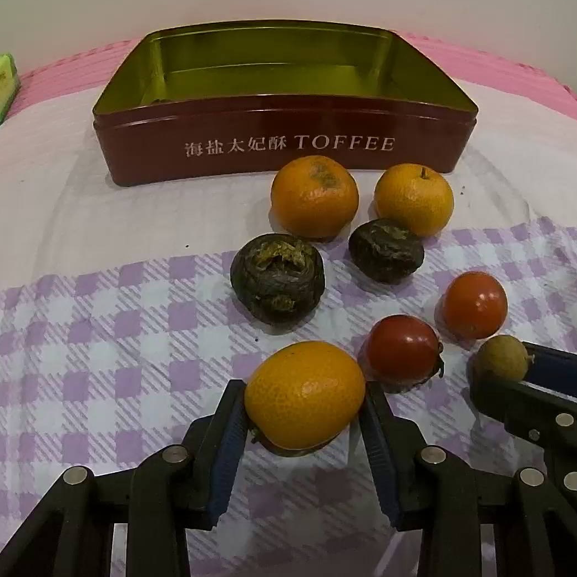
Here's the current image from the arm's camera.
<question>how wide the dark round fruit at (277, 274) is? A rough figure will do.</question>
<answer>4cm</answer>
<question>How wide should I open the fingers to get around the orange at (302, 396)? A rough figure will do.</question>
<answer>4cm</answer>
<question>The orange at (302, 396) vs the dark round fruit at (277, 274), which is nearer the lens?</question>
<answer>the orange</answer>
